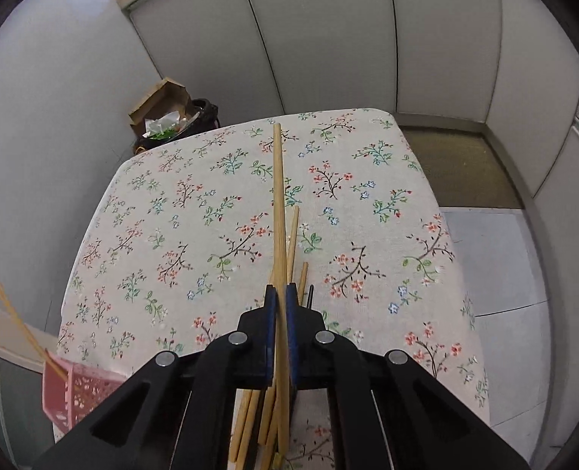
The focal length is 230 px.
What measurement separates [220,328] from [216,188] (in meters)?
0.182

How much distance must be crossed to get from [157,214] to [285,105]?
2.048 ft

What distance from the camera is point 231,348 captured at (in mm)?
71

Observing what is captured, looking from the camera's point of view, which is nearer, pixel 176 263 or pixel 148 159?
pixel 176 263

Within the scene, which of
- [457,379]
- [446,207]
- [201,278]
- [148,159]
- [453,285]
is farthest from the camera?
[446,207]

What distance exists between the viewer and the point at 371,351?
16.9 cm

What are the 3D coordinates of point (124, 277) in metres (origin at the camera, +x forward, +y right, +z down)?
(0.260, -0.227, 0.059)

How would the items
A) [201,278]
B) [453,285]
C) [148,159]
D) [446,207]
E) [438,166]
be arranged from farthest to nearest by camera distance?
[438,166] → [446,207] → [148,159] → [201,278] → [453,285]

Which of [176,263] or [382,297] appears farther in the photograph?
[176,263]

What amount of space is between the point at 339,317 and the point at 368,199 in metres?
0.129

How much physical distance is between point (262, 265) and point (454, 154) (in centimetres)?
80.8

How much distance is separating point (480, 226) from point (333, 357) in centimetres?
68.9

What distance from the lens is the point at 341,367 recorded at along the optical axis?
0.210 feet

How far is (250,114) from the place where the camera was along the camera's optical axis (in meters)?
0.765

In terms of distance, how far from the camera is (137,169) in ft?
1.275

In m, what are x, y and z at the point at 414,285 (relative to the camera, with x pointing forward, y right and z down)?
(0.187, 0.113, 0.046)

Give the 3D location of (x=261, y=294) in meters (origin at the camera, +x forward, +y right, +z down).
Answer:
(0.216, -0.027, 0.056)

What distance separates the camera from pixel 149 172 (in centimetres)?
37.1

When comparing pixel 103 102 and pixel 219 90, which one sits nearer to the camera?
pixel 103 102

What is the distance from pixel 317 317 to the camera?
9.4 centimetres

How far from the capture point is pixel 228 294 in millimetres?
222

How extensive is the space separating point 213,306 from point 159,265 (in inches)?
3.99

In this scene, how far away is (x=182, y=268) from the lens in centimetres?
24.9
